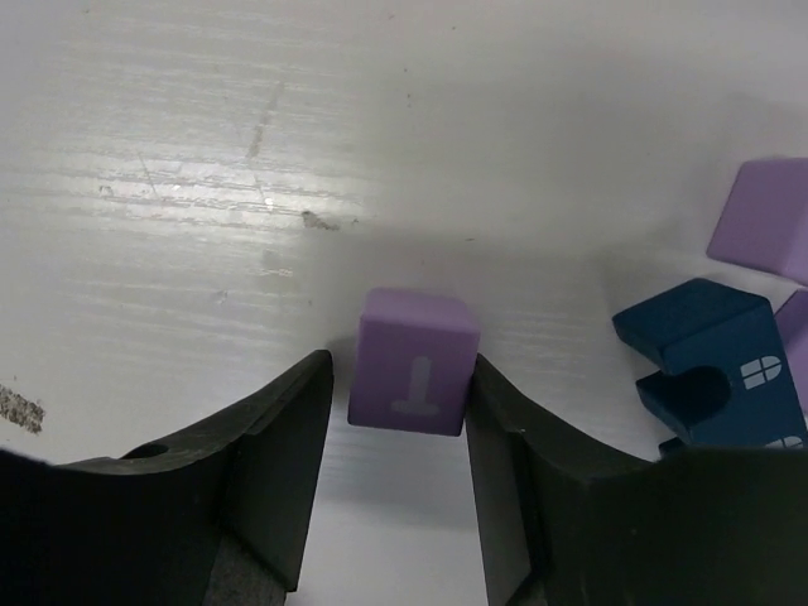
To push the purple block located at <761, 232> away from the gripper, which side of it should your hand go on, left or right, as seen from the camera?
left
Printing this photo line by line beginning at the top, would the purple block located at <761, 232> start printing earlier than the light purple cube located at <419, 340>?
yes
